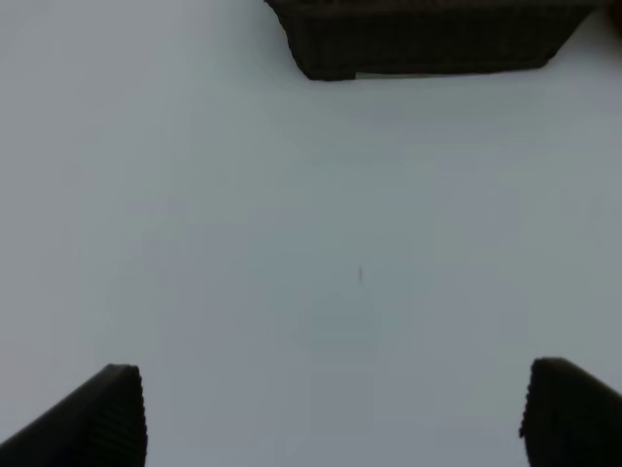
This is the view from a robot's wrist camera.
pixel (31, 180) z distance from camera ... 41.7 cm
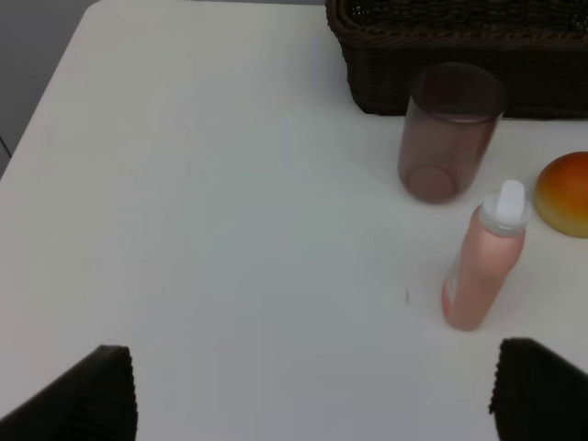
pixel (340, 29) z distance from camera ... 46.1 cm
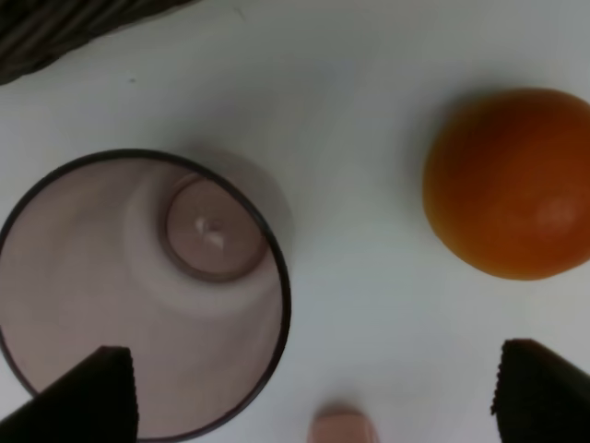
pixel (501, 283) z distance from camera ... 24.5 cm
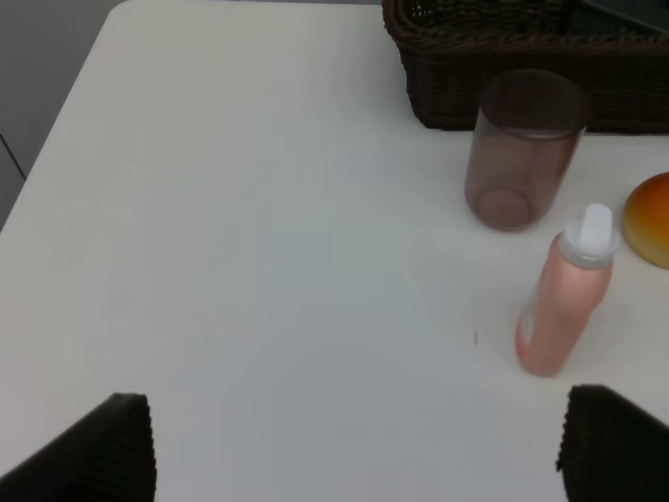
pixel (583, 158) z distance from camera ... 50.9 cm
